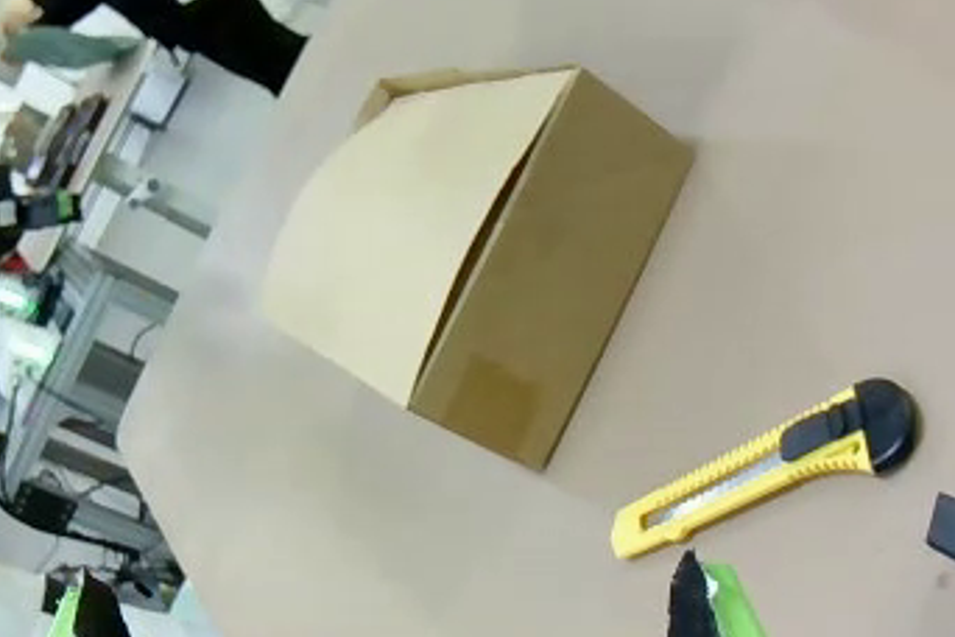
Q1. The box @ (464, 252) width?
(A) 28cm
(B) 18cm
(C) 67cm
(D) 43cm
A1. B

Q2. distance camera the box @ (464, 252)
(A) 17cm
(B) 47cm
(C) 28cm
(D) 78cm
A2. B

